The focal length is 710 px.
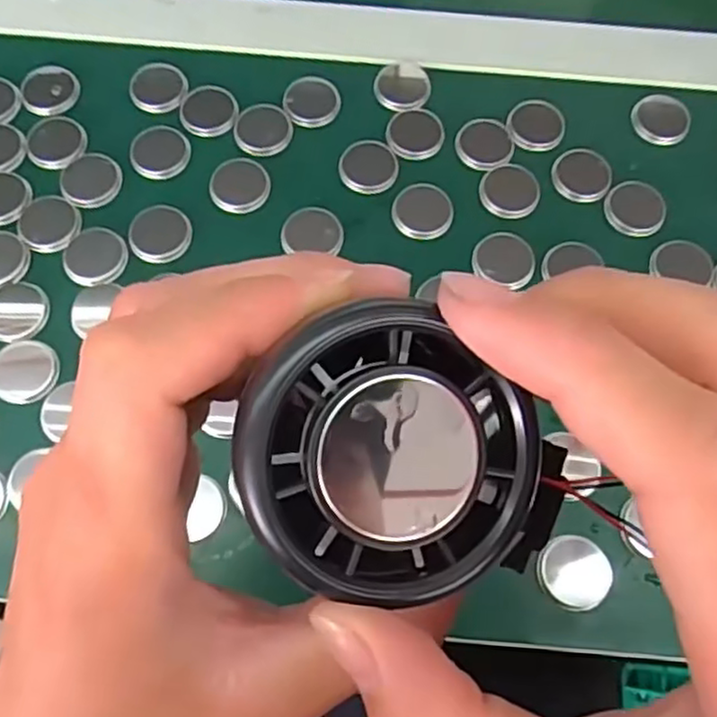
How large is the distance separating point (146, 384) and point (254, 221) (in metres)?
0.259

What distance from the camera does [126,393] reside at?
0.119 m

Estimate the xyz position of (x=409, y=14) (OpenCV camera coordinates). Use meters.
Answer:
(0.030, -0.201, 0.417)

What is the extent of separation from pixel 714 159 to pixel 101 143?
32.8 centimetres

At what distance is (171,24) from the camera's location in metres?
0.408

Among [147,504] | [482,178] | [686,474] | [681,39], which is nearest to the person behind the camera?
[686,474]

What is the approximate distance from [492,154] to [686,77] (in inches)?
5.03

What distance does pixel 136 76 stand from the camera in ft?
1.289

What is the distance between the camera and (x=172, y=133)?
38.1 cm

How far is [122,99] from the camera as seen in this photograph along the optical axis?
38.8 cm

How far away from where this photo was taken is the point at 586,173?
379 millimetres

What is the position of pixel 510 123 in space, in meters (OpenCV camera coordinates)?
(0.083, -0.128, 0.390)

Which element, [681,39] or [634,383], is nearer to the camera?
[634,383]

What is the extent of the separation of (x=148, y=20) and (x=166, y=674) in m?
0.381

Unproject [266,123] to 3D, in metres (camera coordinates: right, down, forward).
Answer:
(-0.050, -0.127, 0.386)

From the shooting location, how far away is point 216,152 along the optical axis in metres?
0.382

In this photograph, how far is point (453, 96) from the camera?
39.5 centimetres

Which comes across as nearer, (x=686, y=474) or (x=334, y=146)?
(x=686, y=474)

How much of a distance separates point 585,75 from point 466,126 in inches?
3.12

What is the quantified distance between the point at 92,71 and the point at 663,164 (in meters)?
0.316

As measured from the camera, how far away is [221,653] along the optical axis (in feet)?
0.465

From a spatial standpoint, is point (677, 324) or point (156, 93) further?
point (156, 93)

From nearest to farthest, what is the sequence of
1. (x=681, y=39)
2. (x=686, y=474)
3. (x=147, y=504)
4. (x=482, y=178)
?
(x=686, y=474)
(x=147, y=504)
(x=482, y=178)
(x=681, y=39)
